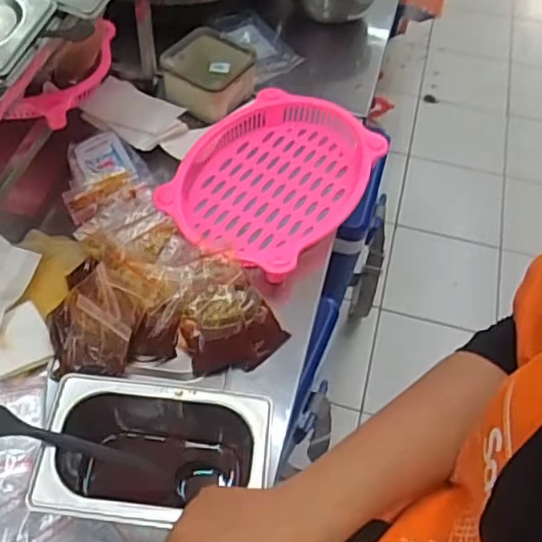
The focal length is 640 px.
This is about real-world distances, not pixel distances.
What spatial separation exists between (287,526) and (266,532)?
14mm

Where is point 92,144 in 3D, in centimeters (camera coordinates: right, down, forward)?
(-22.0, -15.6, 77.3)

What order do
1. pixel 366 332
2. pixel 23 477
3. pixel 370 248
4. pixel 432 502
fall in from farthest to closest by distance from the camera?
pixel 366 332 → pixel 370 248 → pixel 23 477 → pixel 432 502

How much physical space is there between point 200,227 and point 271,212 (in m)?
0.090

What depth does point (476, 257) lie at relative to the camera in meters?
1.805

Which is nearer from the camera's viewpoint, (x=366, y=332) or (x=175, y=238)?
(x=175, y=238)

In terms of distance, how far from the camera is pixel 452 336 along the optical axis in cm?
165.5

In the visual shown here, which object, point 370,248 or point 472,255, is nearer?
point 370,248

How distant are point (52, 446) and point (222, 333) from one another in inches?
7.87

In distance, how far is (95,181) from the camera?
74.6 cm

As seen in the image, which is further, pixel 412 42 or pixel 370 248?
pixel 412 42

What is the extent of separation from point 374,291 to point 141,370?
39.76 inches

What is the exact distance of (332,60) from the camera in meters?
1.039

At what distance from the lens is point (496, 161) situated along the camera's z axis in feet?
6.547

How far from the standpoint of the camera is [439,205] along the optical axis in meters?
1.885

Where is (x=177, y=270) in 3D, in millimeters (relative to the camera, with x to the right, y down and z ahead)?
(-92, -1, 627)

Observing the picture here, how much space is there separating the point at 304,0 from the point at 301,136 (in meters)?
0.282

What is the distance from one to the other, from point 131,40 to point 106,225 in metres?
0.394

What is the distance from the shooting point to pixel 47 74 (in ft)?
2.405

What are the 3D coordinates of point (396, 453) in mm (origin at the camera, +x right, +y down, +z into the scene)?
(82, 120, 430)

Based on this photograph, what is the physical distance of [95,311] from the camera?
60.3 cm

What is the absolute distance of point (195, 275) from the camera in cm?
64.8

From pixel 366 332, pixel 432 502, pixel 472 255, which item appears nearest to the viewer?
pixel 432 502
